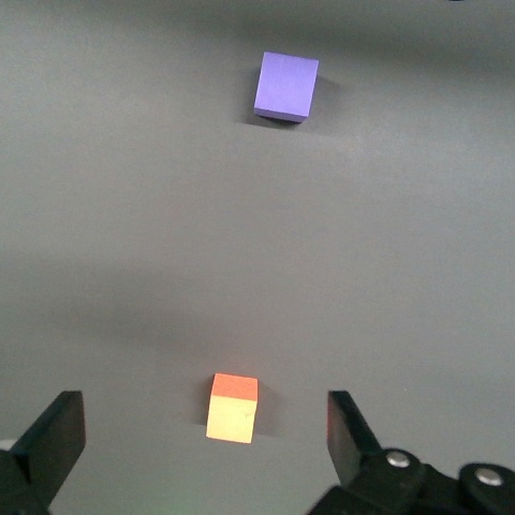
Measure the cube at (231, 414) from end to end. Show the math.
Physical span ≈ 8.3 cm
Edge pixels: (228, 440), (237, 376)
Apparent span = sqrt((237 - 228)^2 + (440 - 376)^2) = 65 px
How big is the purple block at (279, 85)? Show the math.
Physical span ≈ 6.0 cm
Edge pixels: (259, 82), (312, 92)
Apparent span = sqrt((312 - 259)^2 + (92 - 82)^2) = 54 px
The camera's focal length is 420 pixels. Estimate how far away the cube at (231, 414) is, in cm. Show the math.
Distance from the camera = focal length * physical span / apparent span = 420 * 8.3 / 65 = 53.6 cm
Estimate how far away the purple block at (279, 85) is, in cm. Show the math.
Distance from the camera = focal length * physical span / apparent span = 420 * 6.0 / 54 = 46.7 cm
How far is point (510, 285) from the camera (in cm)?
53.7
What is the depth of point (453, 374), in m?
0.566
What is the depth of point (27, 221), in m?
0.565
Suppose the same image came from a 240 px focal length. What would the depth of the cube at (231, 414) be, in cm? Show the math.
Distance from the camera = focal length * physical span / apparent span = 240 * 8.3 / 65 = 30.6 cm
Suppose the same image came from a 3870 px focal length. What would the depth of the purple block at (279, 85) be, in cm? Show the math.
Distance from the camera = focal length * physical span / apparent span = 3870 * 6.0 / 54 = 430.0 cm
